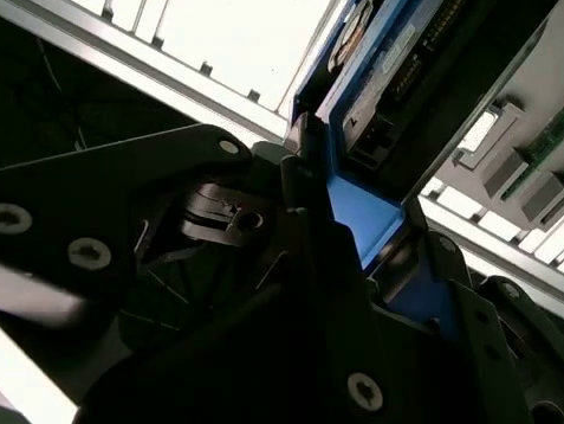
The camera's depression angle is 59 degrees.
